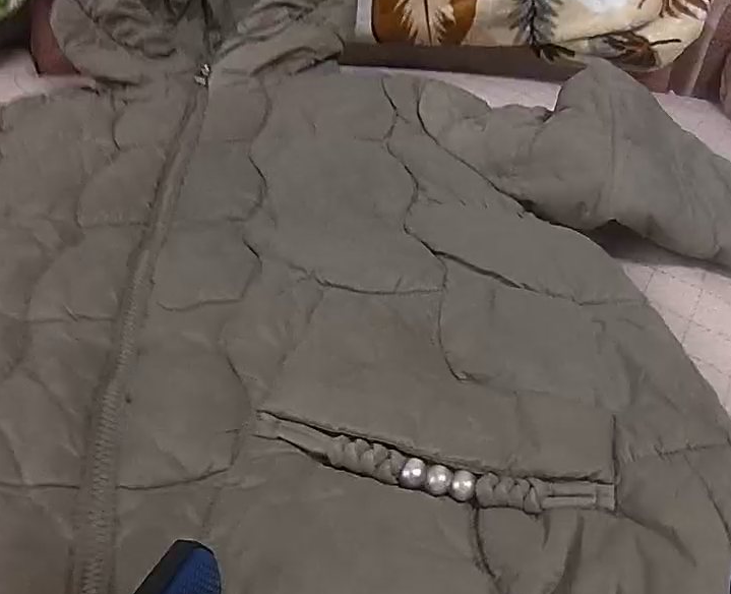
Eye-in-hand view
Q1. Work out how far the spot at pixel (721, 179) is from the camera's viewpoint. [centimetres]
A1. 45.5

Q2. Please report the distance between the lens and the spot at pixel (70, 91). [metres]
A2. 0.511

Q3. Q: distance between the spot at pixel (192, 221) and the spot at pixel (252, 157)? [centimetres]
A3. 8.8

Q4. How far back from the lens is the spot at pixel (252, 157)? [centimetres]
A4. 42.8

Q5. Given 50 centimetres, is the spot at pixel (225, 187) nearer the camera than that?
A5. Yes.

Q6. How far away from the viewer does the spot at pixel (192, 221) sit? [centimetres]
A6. 36.0

